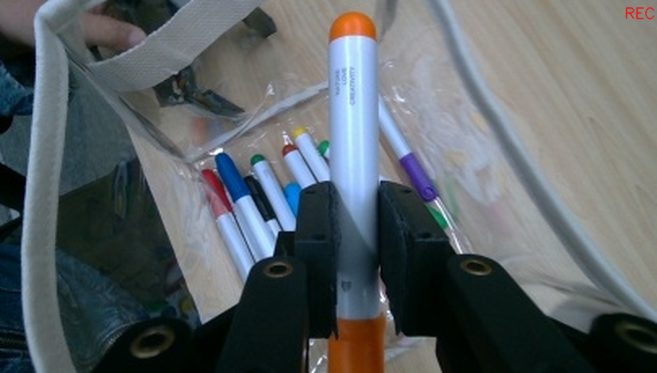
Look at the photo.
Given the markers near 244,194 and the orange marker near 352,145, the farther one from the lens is the markers.
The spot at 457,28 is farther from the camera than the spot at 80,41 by 22.4 centimetres.
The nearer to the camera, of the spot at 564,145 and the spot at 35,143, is the spot at 35,143.
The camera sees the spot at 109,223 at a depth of 41.2 centimetres.
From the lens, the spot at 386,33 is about 37.0 centimetres away.
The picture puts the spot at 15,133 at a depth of 102.3 centimetres.
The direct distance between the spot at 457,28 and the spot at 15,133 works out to 124.3 centimetres.
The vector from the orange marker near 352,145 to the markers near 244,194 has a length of 21.6 centimetres.
